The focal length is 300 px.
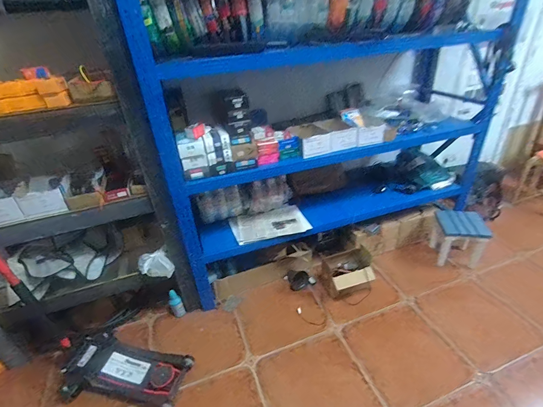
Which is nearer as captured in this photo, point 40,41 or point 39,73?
point 39,73

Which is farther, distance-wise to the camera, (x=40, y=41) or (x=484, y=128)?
(x=484, y=128)

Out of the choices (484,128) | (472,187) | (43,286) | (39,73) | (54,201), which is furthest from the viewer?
(472,187)

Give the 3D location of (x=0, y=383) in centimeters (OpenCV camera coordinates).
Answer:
(-133.7, 89.0, 146.1)

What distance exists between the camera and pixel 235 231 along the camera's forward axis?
1.712 metres

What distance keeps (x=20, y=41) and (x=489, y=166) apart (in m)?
3.126

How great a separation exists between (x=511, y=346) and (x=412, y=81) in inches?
62.76

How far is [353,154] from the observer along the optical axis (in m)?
1.607

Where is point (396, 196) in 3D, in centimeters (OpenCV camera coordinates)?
(84.1, -4.9, 199.2)

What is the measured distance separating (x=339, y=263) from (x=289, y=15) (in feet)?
4.322

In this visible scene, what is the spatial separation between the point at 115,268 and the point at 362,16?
1.817 m

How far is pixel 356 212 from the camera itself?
2.004 m

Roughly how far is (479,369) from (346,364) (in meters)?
0.627

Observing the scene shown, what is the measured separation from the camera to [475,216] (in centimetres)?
194.3

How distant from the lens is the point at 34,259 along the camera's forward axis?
4.571 ft

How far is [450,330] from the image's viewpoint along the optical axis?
1551 millimetres

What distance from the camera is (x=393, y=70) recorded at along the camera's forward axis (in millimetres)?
1789

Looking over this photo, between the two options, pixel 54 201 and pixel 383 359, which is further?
pixel 383 359

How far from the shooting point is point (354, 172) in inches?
78.24

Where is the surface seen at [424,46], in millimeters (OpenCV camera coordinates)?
(859, -882, 1662)

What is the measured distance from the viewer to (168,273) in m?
1.525

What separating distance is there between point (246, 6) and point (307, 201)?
113.1cm

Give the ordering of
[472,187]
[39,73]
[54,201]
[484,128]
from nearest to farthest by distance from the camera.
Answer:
[39,73]
[54,201]
[484,128]
[472,187]
